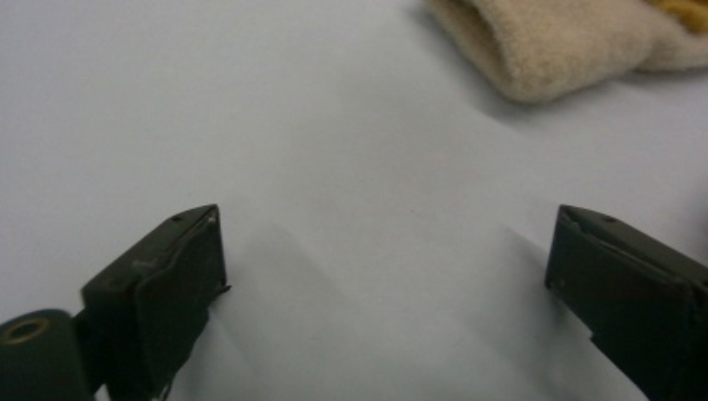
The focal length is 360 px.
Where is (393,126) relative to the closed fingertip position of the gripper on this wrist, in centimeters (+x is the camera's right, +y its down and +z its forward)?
(0.5, -3.3, 1.6)

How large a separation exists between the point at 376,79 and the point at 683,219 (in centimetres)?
11.0

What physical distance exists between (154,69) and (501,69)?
13.0 centimetres

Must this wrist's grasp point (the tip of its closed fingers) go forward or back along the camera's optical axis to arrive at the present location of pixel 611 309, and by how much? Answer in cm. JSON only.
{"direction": "back", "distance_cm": 4.2}

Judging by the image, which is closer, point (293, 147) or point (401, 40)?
point (293, 147)

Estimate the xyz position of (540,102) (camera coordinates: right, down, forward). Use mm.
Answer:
(68, -36, 132)

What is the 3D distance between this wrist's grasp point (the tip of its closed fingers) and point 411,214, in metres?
0.010

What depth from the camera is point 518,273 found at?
0.105 metres

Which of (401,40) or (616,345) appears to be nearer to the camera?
(616,345)

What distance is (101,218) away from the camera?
113mm

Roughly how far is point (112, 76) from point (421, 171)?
123 mm

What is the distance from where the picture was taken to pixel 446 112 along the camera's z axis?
0.428 ft

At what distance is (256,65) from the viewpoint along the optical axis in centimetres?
14.1

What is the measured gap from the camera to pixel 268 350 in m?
0.096

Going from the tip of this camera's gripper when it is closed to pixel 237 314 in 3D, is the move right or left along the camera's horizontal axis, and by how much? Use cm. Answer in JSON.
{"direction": "left", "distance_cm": 4.1}

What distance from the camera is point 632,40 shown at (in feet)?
0.384

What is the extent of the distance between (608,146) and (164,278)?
0.456 ft

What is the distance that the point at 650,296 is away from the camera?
0.062m

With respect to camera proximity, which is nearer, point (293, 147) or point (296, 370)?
point (296, 370)

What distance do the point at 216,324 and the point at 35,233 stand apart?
0.065m

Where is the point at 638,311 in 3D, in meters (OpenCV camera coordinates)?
(0.051, 0.020, 0.064)

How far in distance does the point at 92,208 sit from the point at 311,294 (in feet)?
0.248

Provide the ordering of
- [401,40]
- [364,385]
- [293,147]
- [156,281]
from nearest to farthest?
[156,281]
[364,385]
[293,147]
[401,40]

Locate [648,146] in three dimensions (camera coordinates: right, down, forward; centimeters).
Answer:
(10.1, -1.9, 12.4)

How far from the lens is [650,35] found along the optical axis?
11.8 centimetres

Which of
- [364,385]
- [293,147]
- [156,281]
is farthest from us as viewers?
[293,147]

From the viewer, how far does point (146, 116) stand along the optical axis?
0.427 feet
